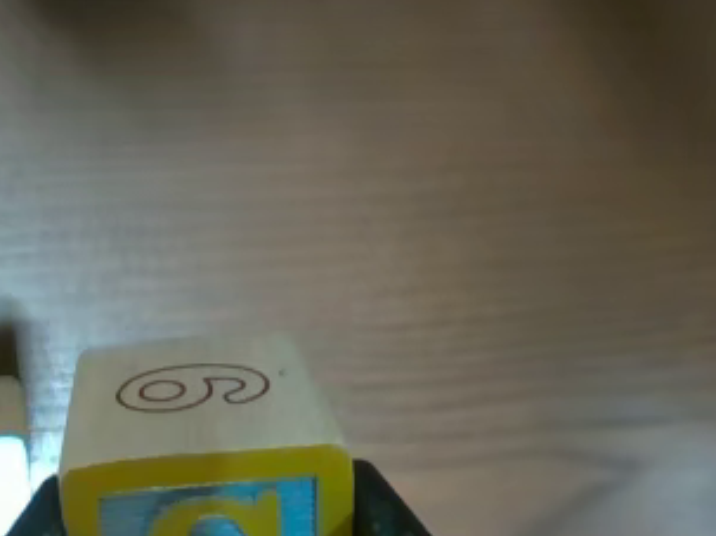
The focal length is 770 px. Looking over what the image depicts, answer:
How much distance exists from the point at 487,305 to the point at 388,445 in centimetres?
4.9

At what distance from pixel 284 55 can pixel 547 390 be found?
0.131 meters

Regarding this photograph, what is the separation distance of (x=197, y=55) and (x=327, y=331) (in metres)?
0.080

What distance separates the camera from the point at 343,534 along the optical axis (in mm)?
81

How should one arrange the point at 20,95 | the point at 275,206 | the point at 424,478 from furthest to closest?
the point at 424,478 → the point at 275,206 → the point at 20,95

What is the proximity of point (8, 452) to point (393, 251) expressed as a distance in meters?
0.110

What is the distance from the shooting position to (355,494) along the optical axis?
0.082m

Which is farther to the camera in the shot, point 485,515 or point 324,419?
point 485,515

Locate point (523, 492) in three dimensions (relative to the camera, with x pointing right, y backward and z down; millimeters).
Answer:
(50, -256, 70)

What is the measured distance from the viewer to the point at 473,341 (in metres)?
0.231

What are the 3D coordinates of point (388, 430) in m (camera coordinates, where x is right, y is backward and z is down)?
(0.008, -0.228, 0.047)

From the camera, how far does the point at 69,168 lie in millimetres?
167

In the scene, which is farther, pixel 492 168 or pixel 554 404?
pixel 554 404

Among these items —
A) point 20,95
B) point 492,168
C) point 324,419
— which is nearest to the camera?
point 324,419

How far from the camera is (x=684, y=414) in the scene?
0.276 metres

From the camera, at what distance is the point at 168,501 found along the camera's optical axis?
77mm

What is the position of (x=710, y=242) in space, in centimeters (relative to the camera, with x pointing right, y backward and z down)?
(10.3, -25.8, -0.8)

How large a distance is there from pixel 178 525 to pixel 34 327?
11.4cm

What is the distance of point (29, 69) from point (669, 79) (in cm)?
17.3

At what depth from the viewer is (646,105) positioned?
233 mm

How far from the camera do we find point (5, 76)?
0.510ft

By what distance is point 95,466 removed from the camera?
0.074 m

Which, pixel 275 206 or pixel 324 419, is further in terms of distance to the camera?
pixel 275 206
